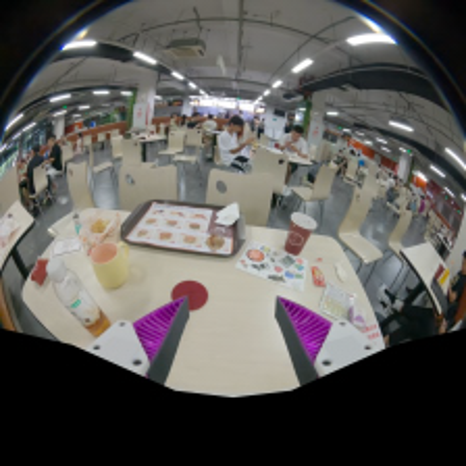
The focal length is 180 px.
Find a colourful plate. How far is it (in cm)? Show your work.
Pixel: (271, 265)
Edges: (241, 253), (304, 275)
Span in pixels = √((304 − 241)² + (275 − 253)²) = 67 px
Real span ≈ 21.0 cm
Depth = focal length × real span ÷ span in pixels = 180 × 21.0 ÷ 67 = 56.4 cm
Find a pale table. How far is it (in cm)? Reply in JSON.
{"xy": [234, 308], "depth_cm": 40.2}
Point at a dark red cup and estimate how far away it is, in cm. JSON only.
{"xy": [300, 231], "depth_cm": 53.9}
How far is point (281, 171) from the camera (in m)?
1.74
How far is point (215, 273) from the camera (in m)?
0.49
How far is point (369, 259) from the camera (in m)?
1.16
